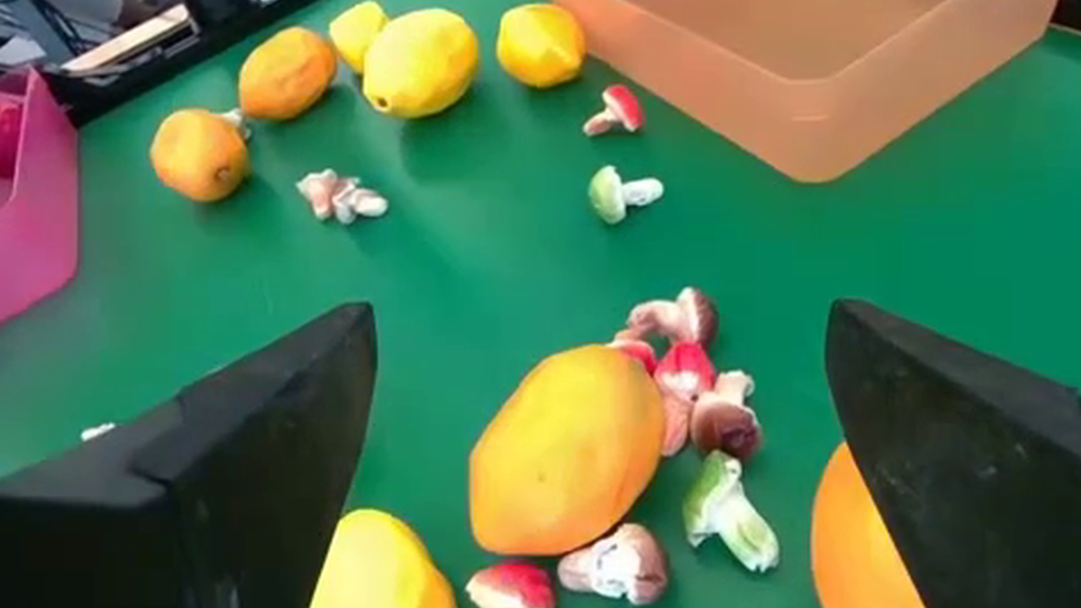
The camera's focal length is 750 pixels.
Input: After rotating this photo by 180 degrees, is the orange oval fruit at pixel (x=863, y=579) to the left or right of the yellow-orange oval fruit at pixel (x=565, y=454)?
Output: Left.
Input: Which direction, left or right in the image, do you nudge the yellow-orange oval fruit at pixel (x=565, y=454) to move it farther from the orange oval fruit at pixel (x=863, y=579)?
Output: Left.
